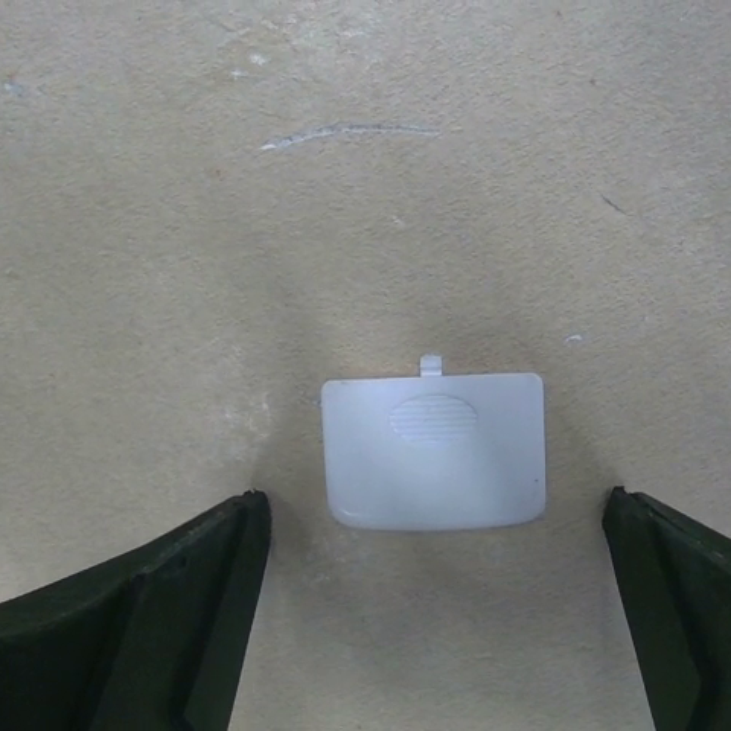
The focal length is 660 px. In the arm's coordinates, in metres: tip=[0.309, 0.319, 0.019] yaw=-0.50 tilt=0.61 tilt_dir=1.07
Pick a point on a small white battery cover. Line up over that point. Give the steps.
Small white battery cover: at (433, 437)
Where the gripper would land: (439, 483)
Gap right in the picture: about -0.001 m
Gap up in the picture: about 0.012 m
Picture right, in the arm's axes = (cos(yaw), sin(yaw)) = (cos(-0.50), sin(-0.50)) = (0.878, -0.479)
Picture up, in the arm's axes = (-sin(yaw), cos(yaw)) = (0.479, 0.878)
Move = gap right * picture right + gap up * picture up = -0.001 * (0.878, -0.479) + 0.012 * (0.479, 0.878) = (0.005, 0.011) m
Target = tip + move = (0.309, 0.319) + (0.005, 0.011) = (0.314, 0.330) m
Distance to move = sqrt(0.005^2 + 0.011^2) = 0.012 m
Lined up before moving (within 0.02 m)? 0.012 < 0.02, so yes
